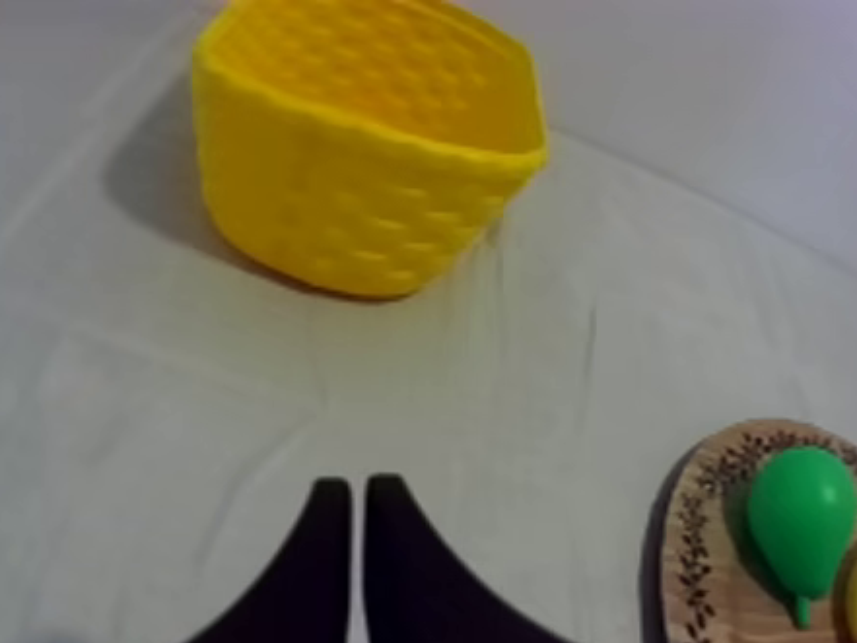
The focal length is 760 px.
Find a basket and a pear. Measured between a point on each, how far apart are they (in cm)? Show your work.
Basket: pixel (368, 138), depth ≈ 34.0 cm
Pear: pixel (801, 517), depth ≈ 35.2 cm
Gap across the image ≈ 30.5 cm
Depth gap = 35.2 - 34.0 = 1.2 cm
Total distance = √(gap across the image² + depth gap²) = √(30.5² + 1.2²) = 30.5 cm
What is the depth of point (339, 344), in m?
0.419
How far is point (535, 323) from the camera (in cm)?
47.8
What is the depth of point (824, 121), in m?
0.602
